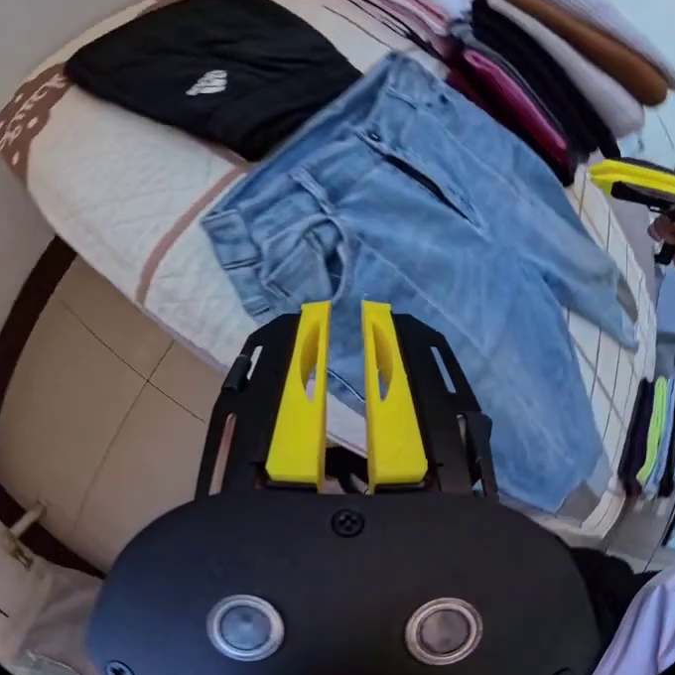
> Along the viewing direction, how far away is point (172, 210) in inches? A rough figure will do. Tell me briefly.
The camera is 10 in from point (172, 210).
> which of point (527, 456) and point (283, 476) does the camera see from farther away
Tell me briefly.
That's point (527, 456).
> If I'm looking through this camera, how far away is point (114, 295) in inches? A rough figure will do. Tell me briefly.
That's 31 in.
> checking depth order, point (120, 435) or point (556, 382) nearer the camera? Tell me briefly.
Point (556, 382) is the nearer one.
